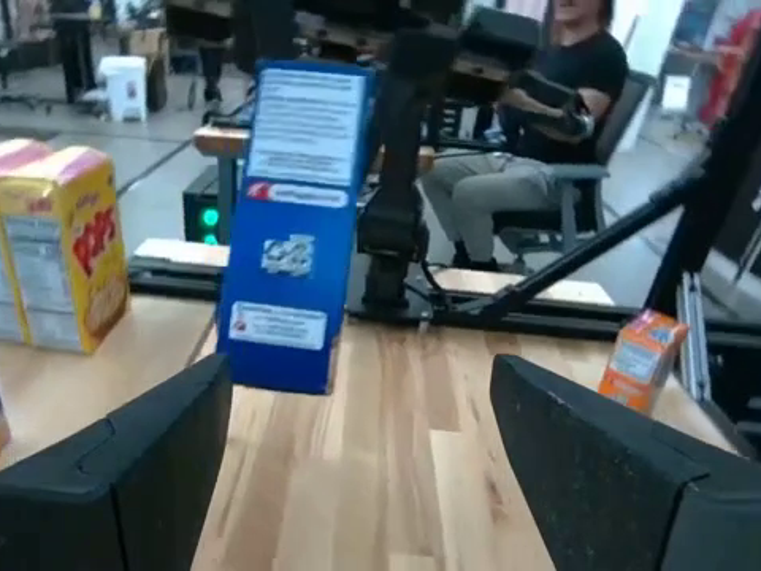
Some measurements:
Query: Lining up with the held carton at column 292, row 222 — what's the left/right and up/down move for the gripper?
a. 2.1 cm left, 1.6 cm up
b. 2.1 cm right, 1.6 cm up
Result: a
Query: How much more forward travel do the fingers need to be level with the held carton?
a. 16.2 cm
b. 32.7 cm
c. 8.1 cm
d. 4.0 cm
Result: c
